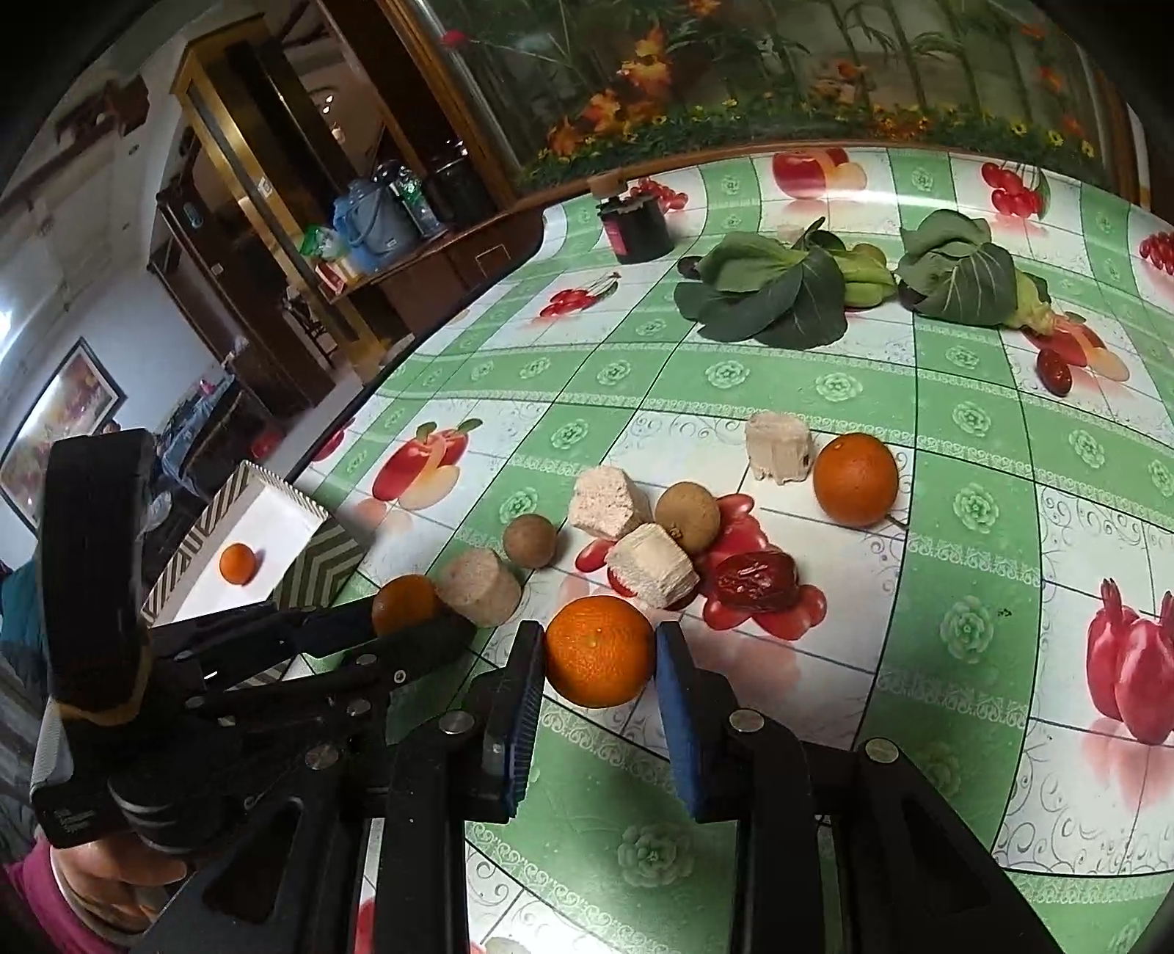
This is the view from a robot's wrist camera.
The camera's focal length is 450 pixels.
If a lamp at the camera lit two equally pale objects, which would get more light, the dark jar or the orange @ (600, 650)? the orange
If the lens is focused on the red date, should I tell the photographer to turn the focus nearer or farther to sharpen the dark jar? farther
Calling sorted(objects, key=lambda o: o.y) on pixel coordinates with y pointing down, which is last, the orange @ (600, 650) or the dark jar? the orange
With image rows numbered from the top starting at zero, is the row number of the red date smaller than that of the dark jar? no
